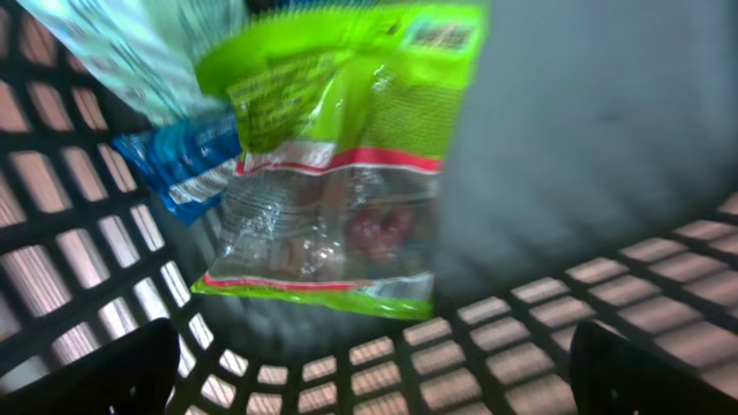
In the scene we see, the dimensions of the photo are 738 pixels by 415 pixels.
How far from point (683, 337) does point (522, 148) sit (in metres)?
0.123

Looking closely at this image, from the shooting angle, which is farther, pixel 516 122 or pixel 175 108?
pixel 516 122

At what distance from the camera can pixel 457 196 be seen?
233mm

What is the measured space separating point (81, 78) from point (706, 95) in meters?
0.354

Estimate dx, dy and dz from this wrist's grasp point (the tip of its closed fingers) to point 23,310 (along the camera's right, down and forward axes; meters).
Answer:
(-0.120, 0.002, 0.034)

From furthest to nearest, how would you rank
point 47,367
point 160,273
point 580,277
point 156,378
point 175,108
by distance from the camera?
point 580,277 → point 160,273 → point 175,108 → point 47,367 → point 156,378

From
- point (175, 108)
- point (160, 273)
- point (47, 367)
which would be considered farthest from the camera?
point (160, 273)

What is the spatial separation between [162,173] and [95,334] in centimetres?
7.8

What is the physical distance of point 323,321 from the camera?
24.3 centimetres

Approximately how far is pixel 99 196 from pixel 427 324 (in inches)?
7.55

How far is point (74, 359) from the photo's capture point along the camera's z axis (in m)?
0.142

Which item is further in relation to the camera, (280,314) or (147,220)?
(280,314)

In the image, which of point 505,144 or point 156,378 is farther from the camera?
point 505,144

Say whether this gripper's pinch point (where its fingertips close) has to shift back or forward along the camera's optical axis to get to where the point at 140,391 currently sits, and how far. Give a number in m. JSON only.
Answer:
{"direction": "back", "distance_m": 0.018}

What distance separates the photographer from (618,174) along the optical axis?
0.234 m

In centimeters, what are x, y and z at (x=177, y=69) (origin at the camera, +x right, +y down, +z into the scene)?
(-8.5, -6.1, 16.2)

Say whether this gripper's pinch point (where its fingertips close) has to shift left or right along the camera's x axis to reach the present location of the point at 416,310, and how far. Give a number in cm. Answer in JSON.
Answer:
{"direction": "right", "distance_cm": 3.0}

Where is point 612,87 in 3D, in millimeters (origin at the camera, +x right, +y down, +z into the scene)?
(147, -74, 225)

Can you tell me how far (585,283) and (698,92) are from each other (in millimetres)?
137

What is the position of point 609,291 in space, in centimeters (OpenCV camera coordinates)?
(13.4, 4.6, 20.8)

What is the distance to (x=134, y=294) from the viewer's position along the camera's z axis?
18.0cm

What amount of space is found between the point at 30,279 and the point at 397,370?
0.557 feet

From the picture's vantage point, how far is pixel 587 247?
24.0 centimetres

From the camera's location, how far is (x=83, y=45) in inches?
5.59

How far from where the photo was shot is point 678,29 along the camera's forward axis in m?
0.220

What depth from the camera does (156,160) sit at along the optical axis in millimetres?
183

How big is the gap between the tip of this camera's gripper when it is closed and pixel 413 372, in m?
0.123
